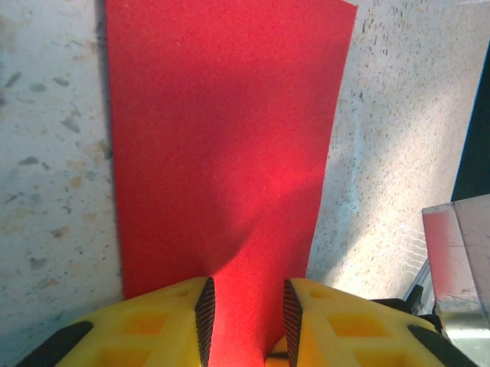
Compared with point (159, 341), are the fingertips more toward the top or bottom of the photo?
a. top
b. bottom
a. top
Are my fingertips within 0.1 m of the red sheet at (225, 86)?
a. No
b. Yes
b. Yes
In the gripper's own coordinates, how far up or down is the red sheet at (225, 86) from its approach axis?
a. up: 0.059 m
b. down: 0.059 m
a. up: 0.059 m
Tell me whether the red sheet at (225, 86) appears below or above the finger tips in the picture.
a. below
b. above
b. above
